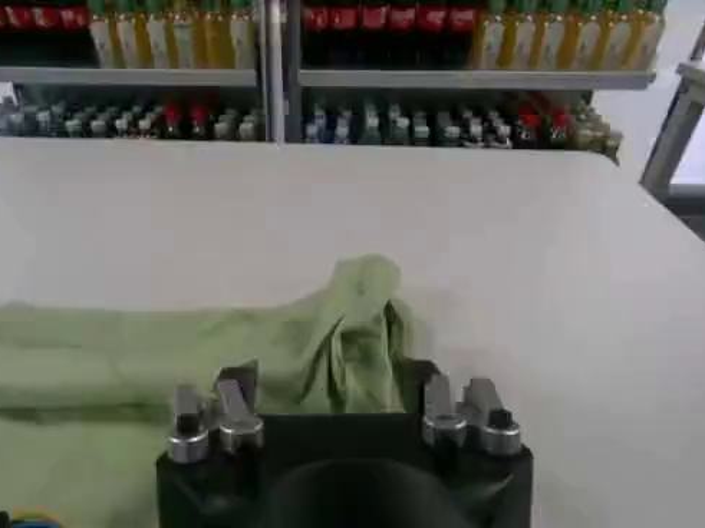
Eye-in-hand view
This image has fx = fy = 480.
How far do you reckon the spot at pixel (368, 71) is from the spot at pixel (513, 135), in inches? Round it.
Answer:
17 inches
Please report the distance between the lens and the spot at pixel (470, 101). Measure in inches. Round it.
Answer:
58 inches
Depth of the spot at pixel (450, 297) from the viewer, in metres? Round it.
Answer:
0.36 metres
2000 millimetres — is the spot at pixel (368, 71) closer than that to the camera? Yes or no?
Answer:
yes
